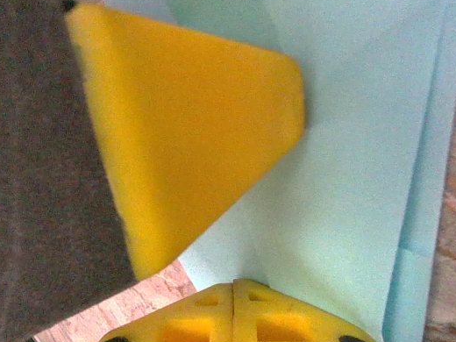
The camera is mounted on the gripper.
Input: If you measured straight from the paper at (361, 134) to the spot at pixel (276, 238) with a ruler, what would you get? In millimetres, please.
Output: approx 33 mm
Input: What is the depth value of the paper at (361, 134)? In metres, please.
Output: The camera is 0.06 m from the paper at (361, 134).
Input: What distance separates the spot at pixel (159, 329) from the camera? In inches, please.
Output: 3 in or so.
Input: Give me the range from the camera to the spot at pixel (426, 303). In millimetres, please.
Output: I'd say 60 mm.
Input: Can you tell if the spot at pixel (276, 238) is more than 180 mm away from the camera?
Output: No
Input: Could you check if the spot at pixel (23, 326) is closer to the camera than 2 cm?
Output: No
